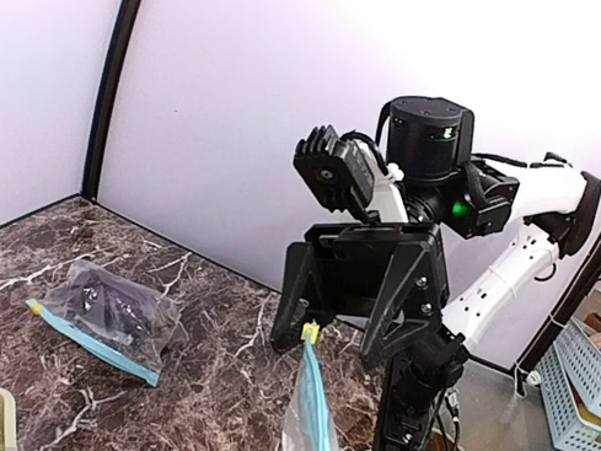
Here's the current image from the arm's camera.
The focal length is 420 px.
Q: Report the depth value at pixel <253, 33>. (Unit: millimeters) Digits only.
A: 708
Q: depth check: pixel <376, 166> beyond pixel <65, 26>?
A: Nope
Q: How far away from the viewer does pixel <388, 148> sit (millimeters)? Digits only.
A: 324
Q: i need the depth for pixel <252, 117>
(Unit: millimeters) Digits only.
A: 756
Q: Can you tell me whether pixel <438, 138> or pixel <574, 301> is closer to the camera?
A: pixel <438, 138>
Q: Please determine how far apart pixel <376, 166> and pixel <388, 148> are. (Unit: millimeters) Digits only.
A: 70
